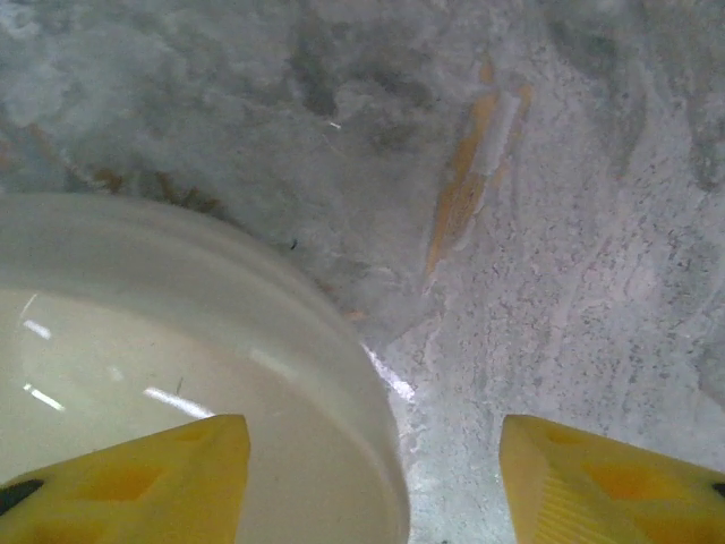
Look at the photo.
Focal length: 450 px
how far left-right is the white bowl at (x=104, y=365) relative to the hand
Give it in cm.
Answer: Roughly 7.2 centimeters left.
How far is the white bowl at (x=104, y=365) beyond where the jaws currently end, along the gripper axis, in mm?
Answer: Something like 27 millimeters.
